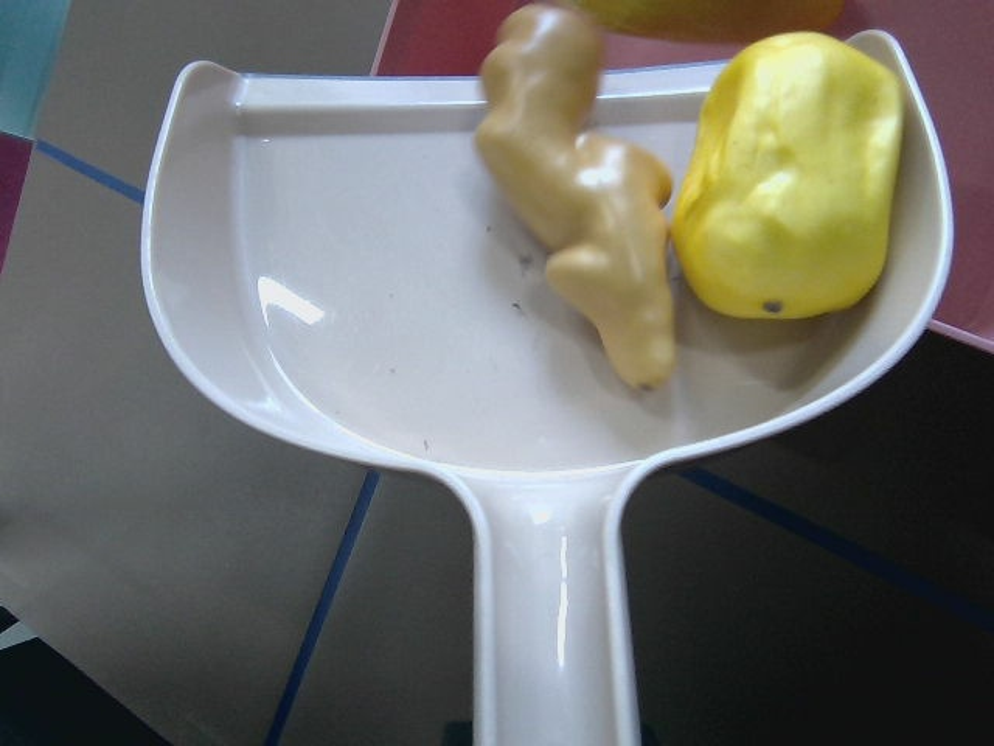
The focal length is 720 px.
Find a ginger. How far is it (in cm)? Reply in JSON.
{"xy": [584, 190], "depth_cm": 21.3}
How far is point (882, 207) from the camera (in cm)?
18.9
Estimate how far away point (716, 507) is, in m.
0.411
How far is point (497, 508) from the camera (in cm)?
14.2
